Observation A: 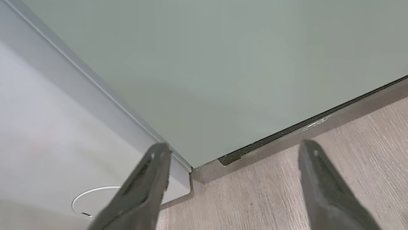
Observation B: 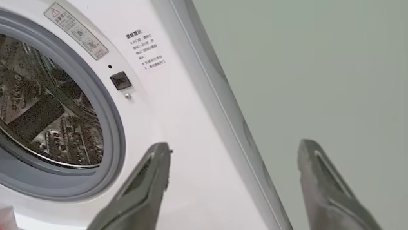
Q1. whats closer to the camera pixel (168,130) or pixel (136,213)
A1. Pixel (136,213)

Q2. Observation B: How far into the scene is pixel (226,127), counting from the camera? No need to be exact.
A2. 17 inches

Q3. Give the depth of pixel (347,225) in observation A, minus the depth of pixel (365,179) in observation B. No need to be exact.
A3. -14 inches

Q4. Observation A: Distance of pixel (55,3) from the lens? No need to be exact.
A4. 10 inches

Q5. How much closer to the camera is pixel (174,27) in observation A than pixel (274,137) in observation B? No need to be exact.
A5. 5 inches

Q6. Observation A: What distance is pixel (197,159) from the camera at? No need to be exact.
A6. 18 inches

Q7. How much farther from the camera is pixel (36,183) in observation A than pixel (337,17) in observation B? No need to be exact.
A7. 5 inches

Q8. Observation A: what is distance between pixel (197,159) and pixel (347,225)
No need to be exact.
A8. 16 inches

